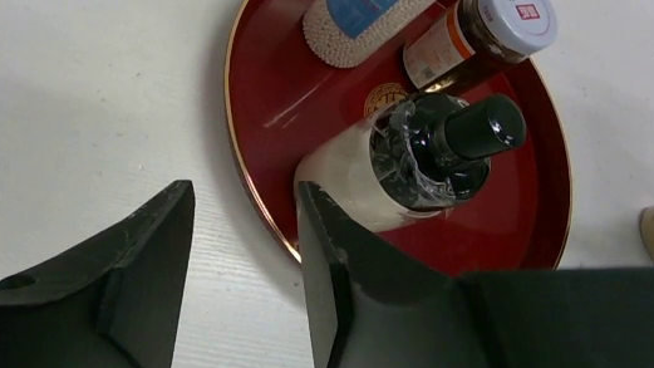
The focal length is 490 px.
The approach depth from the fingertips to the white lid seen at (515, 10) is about 18 centimeters.
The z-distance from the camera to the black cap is 20 centimeters.
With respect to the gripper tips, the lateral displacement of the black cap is 10 centimeters to the right.
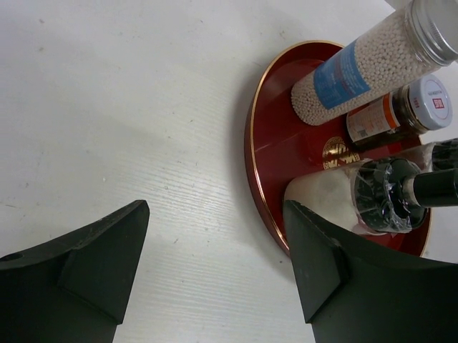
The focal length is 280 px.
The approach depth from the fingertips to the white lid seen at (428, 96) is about 16 centimeters.
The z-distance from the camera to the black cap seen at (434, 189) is 18 centimeters.
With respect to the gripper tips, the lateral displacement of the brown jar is 20 centimeters to the right.
